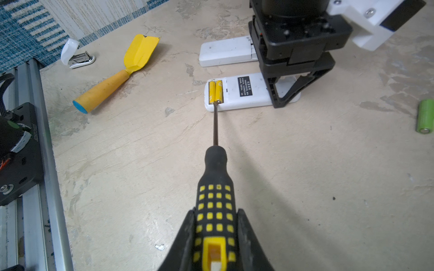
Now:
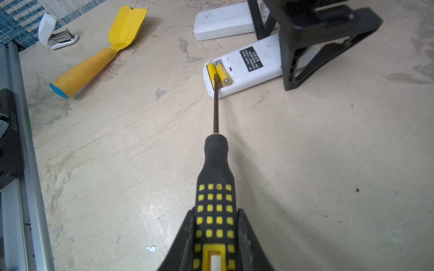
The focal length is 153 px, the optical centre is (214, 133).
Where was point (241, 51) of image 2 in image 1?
[239, 78]
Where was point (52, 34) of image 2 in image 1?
[73, 56]
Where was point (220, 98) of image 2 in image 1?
[220, 116]
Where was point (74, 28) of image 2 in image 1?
[92, 49]
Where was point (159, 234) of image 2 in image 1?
[167, 234]
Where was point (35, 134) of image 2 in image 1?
[55, 144]
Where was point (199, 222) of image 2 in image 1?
on the gripper
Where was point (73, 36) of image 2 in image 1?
[91, 57]
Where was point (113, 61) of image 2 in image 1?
[127, 82]
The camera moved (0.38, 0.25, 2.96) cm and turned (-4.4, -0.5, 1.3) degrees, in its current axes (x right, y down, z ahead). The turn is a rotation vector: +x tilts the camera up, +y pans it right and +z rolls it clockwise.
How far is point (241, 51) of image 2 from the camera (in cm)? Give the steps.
In image 1: (239, 78)
Lens distortion: small, but non-square pixels can throw off triangulation
Estimated depth ≈ 18.7 cm
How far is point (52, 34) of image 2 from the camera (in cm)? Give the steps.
In image 1: (73, 56)
Lens distortion: small, but non-square pixels can throw off triangulation
Estimated depth ≈ 31.6 cm
